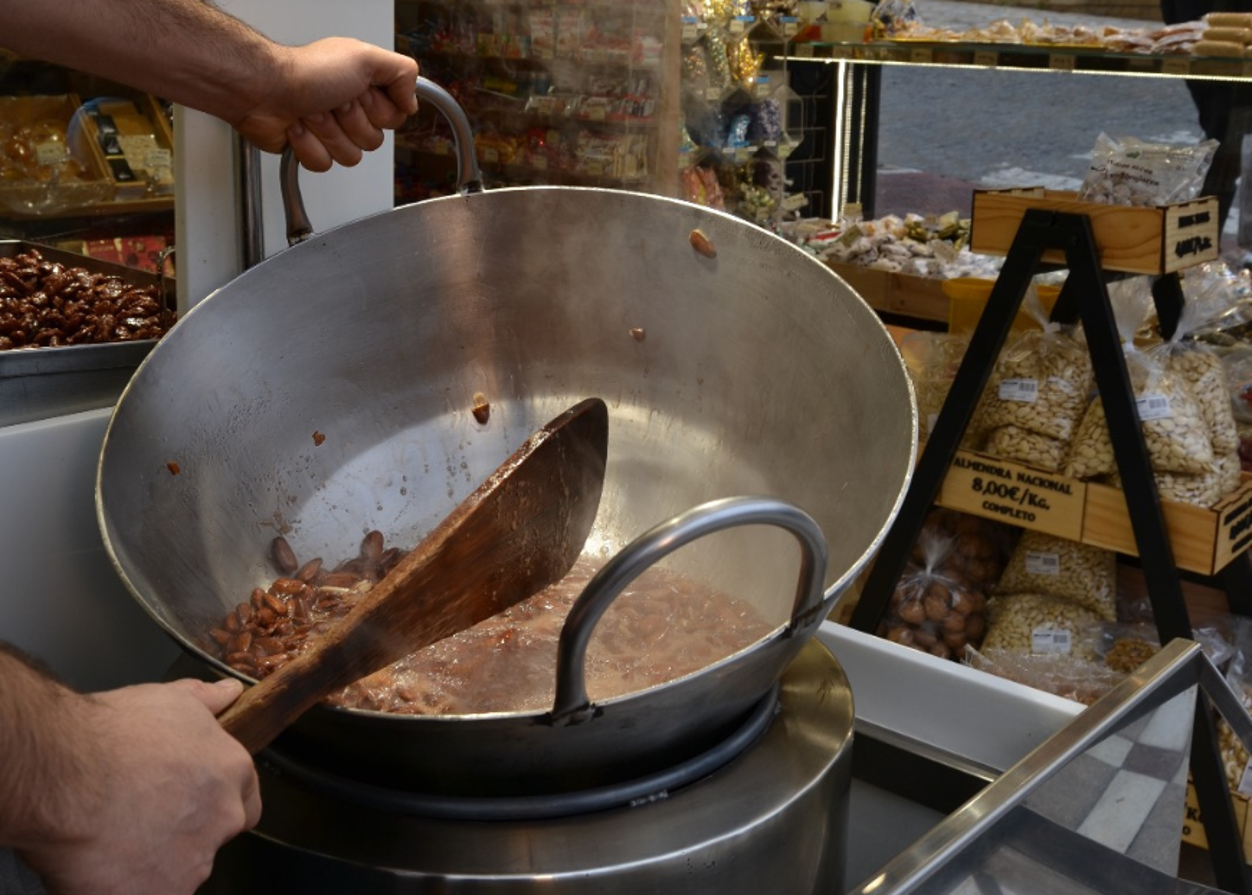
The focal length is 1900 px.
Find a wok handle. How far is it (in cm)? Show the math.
Location: (661, 548)
Edge pixels: (557, 646), (808, 514)
Size in the image = √((808 − 557)² + (646 − 514)²) = 284 px
True size ≈ 16.0 cm
Distance from the camera = focal length × true size ÷ size in the image = 1900 × 16.0 ÷ 284 = 107.0 cm
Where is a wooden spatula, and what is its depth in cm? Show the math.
Location: (454, 571)
Edge pixels: (241, 741), (606, 448)
Size in the image = √((606 − 241)² + (741 − 448)²) = 468 px
True size ≈ 31.4 cm
Distance from the camera = focal length × true size ÷ size in the image = 1900 × 31.4 ÷ 468 = 127.5 cm
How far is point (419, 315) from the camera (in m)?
1.54
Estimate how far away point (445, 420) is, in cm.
157.0
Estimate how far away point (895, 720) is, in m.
1.46
